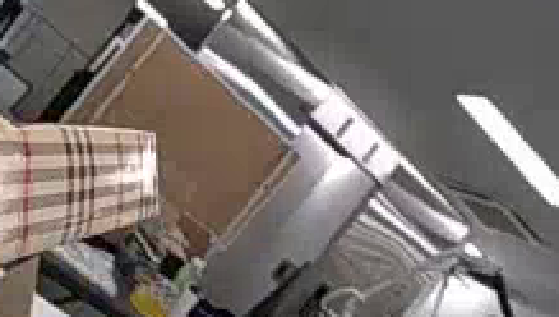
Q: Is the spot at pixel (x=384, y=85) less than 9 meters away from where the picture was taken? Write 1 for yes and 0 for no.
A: 1
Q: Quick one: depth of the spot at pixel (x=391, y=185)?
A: Approx. 5.44 meters.
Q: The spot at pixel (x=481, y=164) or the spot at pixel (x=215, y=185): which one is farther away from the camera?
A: The spot at pixel (x=481, y=164).
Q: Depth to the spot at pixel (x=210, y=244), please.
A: Approx. 3.77 meters.
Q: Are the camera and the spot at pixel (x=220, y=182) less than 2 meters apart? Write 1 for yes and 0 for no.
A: 0
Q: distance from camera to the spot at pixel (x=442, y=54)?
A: Approx. 3.54 meters.
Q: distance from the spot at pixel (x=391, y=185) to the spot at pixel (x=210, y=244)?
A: Approx. 2.26 meters.
